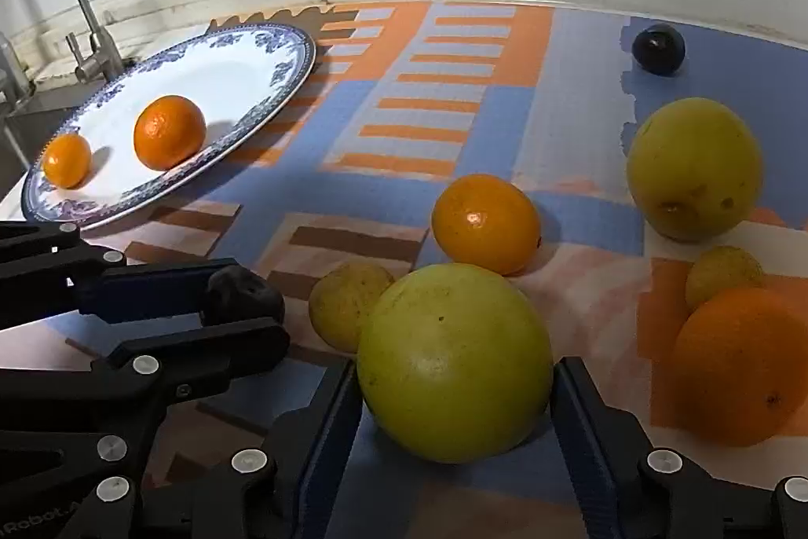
The way the yellow fruit at [345, 295] must go, vertically in the frame, to land at the faucet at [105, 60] is up.
The side of the image the faucet must move toward to reach the yellow fruit at [345, 295] is the right.
Pushing the yellow fruit at [345, 295] to the faucet moves it, in depth from the camera, farther
To reach the faucet, the big yellow-green fruit at [455, 358] would have to move horizontally in the image, toward the left.
In image terms, the vertical direction the faucet must move to reach the big yellow-green fruit at [455, 358] is down.
